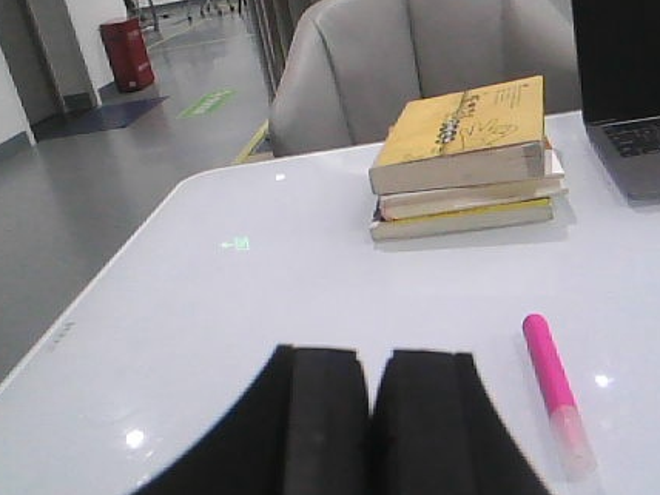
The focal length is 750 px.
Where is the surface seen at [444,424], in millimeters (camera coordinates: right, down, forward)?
(14, 22, 94)

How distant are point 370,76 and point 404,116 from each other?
1.331 ft

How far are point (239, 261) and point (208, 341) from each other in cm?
13.8

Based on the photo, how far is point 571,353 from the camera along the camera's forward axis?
442mm

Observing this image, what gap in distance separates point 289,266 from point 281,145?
1.555 feet

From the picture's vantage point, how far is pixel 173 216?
2.727 feet

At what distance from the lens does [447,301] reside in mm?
531

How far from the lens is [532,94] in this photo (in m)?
0.71

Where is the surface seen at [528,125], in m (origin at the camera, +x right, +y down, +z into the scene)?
(0.169, -0.104, 0.634)

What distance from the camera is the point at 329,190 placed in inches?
31.65

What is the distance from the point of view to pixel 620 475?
347 millimetres

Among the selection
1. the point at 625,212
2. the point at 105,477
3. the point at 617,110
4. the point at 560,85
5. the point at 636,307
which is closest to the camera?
the point at 105,477

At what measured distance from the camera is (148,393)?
0.51 meters

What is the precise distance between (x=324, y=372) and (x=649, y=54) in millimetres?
761

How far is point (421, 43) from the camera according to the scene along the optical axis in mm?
1147

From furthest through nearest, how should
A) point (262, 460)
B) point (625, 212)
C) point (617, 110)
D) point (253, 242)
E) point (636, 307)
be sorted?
point (617, 110)
point (253, 242)
point (625, 212)
point (636, 307)
point (262, 460)

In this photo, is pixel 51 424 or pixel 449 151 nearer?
pixel 51 424

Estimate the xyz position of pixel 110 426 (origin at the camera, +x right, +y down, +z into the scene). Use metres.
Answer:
(-0.135, 0.110, 0.481)

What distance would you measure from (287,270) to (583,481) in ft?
1.12

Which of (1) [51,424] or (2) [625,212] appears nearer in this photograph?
(1) [51,424]

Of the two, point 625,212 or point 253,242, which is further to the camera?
point 253,242

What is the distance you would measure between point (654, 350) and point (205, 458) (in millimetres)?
397

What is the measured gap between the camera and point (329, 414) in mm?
98
